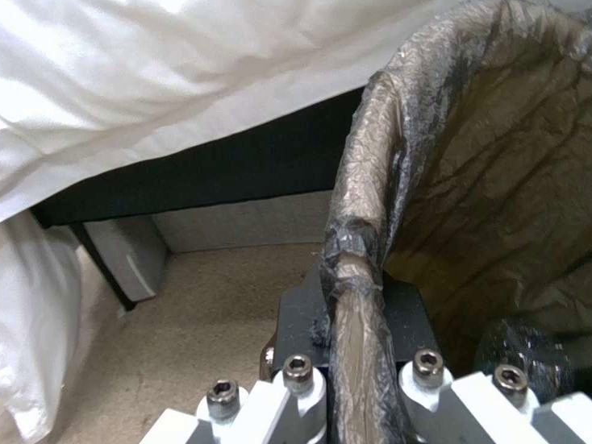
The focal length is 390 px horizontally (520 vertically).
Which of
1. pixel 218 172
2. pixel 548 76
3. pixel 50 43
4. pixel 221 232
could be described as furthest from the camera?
pixel 221 232

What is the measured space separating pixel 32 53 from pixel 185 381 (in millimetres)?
385

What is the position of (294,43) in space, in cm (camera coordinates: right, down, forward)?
(-0.1, -12.6, 37.8)

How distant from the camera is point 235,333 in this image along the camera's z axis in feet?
2.10

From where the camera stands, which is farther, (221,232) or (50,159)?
(221,232)

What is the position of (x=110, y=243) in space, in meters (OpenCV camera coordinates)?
(-0.300, 0.027, 0.646)

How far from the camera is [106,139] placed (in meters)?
0.47

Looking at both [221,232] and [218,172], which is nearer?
[218,172]

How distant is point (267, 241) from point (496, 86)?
621 millimetres

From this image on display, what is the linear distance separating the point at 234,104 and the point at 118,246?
0.33 m

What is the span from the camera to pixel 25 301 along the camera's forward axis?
562 millimetres

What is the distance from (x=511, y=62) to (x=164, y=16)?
31.8 centimetres

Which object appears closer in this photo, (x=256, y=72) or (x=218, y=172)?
(x=256, y=72)

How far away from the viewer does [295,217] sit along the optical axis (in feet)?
2.33

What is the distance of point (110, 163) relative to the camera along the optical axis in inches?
19.56

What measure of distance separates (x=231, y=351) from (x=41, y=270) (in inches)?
11.25

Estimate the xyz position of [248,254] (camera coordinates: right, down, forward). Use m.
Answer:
(-0.087, 0.046, 0.736)

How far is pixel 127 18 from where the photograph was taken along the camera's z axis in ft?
1.23

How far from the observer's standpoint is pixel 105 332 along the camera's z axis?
718 millimetres

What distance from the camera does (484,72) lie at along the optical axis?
132 mm

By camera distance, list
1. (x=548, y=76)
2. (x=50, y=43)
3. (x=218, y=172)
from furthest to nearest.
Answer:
(x=218, y=172)
(x=50, y=43)
(x=548, y=76)

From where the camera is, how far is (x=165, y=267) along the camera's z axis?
30.41 inches

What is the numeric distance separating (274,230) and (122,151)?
1.009 ft
